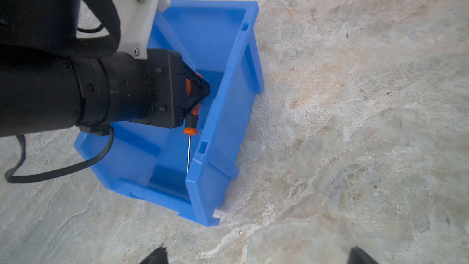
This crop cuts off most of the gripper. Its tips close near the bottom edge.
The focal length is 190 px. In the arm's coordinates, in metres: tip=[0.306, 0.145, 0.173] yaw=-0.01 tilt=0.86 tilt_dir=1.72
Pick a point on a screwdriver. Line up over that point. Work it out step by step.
Screwdriver: pixel (192, 117)
Spot straight below the gripper: (281, 239)
Offset right in the picture ~ -0.111 m
Offset up in the picture ~ 0.146 m
Picture right, in the arm's axes = (cos(yaw), sin(yaw)) = (cos(-0.01), sin(-0.01)) = (1.000, -0.010)
Picture up, in the arm's axes = (-sin(yaw), cos(yaw)) = (0.010, 1.000)
Move = offset right * picture right + offset up * picture up = -0.111 * (1.000, -0.010) + 0.146 * (0.010, 1.000) = (-0.110, 0.147) m
Target = tip + move = (0.306, 0.145) + (-0.110, 0.147) = (0.196, 0.292) m
Length of the move = sqrt((-0.110)**2 + 0.147**2) = 0.184 m
Lined up before moving (within 0.02 m)? 0.184 >= 0.02, so no
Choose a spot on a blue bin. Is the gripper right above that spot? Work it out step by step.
Blue bin: pixel (207, 30)
Spot straight below the gripper: (281, 239)
Offset right in the picture ~ -0.083 m
Offset up in the picture ~ 0.251 m
Picture right, in the arm's axes = (cos(yaw), sin(yaw)) = (cos(-0.01), sin(-0.01)) = (1.000, -0.010)
Picture up, in the arm's axes = (-sin(yaw), cos(yaw)) = (0.010, 1.000)
Move = offset right * picture right + offset up * picture up = -0.083 * (1.000, -0.010) + 0.251 * (0.010, 1.000) = (-0.080, 0.252) m
Target = tip + move = (0.306, 0.145) + (-0.080, 0.252) = (0.226, 0.397) m
Length of the move = sqrt((-0.080)**2 + 0.252**2) = 0.264 m
Lined up (within 0.02 m)? 0.264 >= 0.02, so no
